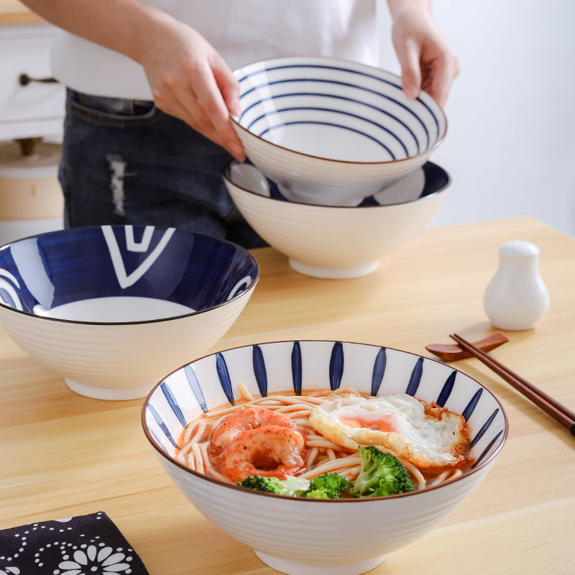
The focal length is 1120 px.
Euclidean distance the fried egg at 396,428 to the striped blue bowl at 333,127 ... 17.3 inches.
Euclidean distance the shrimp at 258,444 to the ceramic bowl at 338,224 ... 13.0 inches.
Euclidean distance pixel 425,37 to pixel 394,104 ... 3.0 inches.
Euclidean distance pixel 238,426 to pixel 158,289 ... 8.9 inches.
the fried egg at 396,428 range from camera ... 26.0 inches.
